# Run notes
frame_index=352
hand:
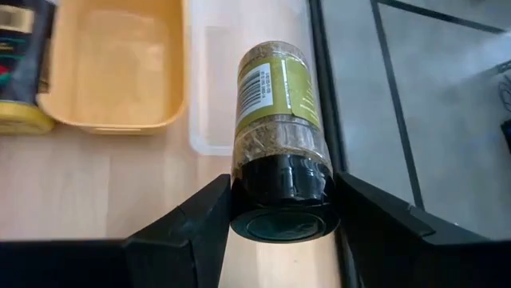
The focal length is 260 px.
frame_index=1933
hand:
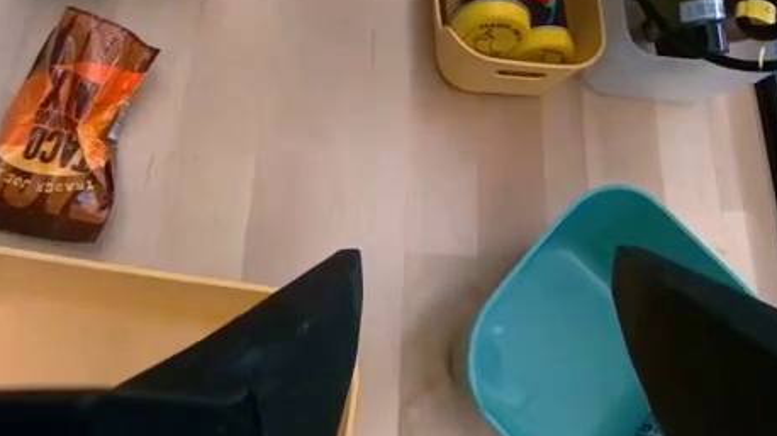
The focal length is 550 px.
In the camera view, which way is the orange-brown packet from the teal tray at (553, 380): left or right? Left
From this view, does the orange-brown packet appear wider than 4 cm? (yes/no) Yes
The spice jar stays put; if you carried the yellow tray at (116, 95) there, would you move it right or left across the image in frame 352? Right
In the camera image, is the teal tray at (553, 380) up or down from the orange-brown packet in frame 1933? Down
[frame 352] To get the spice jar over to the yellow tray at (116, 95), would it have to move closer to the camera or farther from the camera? Farther
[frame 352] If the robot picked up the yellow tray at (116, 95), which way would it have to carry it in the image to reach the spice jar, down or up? Down
